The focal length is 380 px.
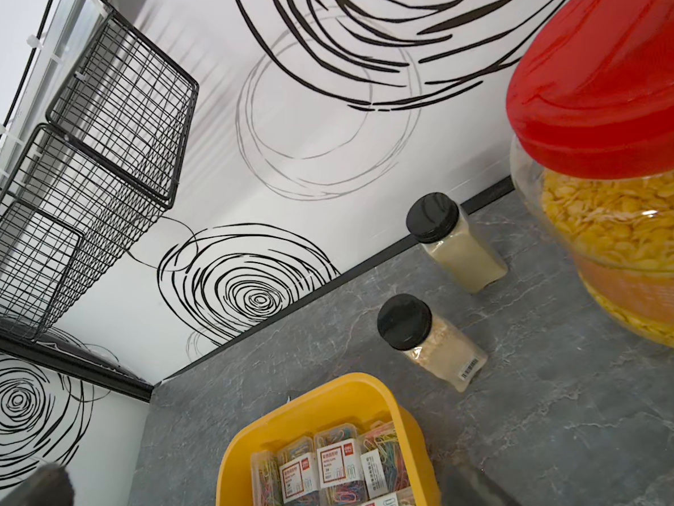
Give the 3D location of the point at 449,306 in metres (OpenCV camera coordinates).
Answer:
(0.111, 0.053, 0.431)

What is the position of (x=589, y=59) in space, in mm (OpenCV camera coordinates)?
(111, -82, 206)

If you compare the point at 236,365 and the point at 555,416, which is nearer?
the point at 555,416

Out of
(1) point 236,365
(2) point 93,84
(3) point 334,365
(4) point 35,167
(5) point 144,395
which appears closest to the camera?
(2) point 93,84

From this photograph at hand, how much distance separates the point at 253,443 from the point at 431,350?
244 millimetres

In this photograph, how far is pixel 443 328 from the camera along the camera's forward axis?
12.99 inches

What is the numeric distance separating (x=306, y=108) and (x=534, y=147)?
25.1cm

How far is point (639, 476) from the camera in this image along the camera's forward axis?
291 mm

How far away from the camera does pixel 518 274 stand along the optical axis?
0.40 m

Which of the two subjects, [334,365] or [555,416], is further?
[334,365]

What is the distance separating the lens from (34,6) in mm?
292

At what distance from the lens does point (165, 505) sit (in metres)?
0.58

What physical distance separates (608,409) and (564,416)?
0.088ft

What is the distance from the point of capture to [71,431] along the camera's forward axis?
2.213 ft

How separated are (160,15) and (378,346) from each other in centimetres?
39.1

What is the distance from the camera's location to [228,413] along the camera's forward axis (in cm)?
58.2

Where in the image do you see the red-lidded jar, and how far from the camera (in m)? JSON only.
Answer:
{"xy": [666, 41], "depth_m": 0.187}

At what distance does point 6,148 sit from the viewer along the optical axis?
34.1cm
